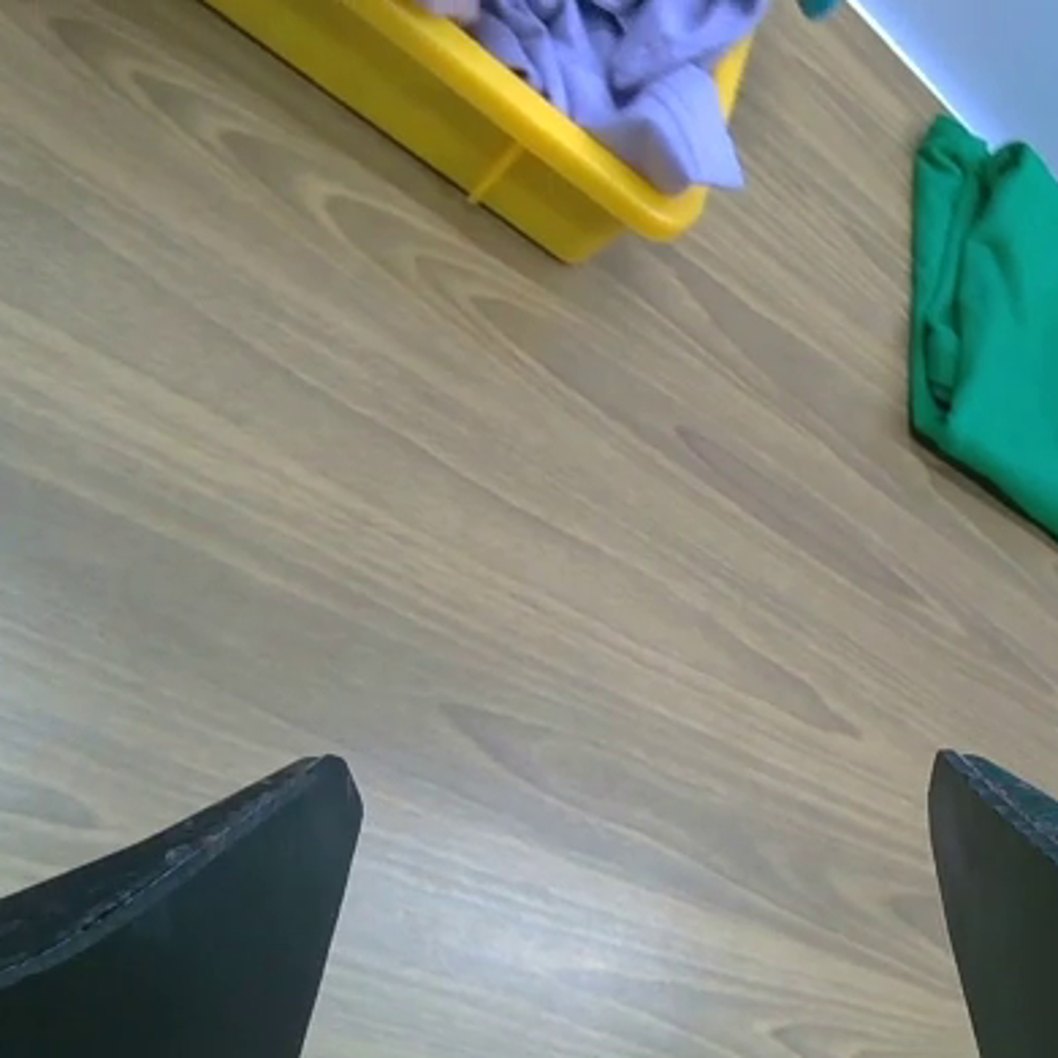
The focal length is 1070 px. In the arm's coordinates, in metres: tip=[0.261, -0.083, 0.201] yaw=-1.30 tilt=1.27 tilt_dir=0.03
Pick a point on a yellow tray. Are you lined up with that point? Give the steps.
Yellow tray: at (394, 63)
Spot straight below the gripper: (240, 883)
Offset right in the picture ~ 0.004 m
Offset up in the picture ~ 0.251 m
Picture right, in the arm's axes = (cos(yaw), sin(yaw)) = (cos(-1.30), sin(-1.30)) = (0.267, -0.964)
Picture up, in the arm's axes = (-sin(yaw), cos(yaw)) = (0.964, 0.267)
Move = offset right * picture right + offset up * picture up = 0.004 * (0.267, -0.964) + 0.251 * (0.964, 0.267) = (0.243, 0.063) m
Goal = tip + move = (0.261, -0.083) + (0.243, 0.063) = (0.504, -0.020) m
Distance to move = sqrt(0.243**2 + 0.063**2) = 0.251 m
Lined up (within 0.02 m)? 0.251 >= 0.02, so no
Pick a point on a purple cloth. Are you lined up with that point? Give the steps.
Purple cloth: at (625, 63)
Spot straight below the gripper: (240, 883)
Offset right in the picture ~ 0.069 m
Offset up in the picture ~ 0.265 m
Picture right, in the arm's axes = (cos(yaw), sin(yaw)) = (cos(-1.30), sin(-1.30)) = (0.267, -0.964)
Picture up, in the arm's axes = (-sin(yaw), cos(yaw)) = (0.964, 0.267)
Move = offset right * picture right + offset up * picture up = 0.069 * (0.267, -0.964) + 0.265 * (0.964, 0.267) = (0.274, 0.004) m
Goal = tip + move = (0.261, -0.083) + (0.274, 0.004) = (0.535, -0.079) m
Distance to move = sqrt(0.274**2 + 0.004**2) = 0.274 m
Lined up (within 0.02 m)? 0.274 >= 0.02, so no
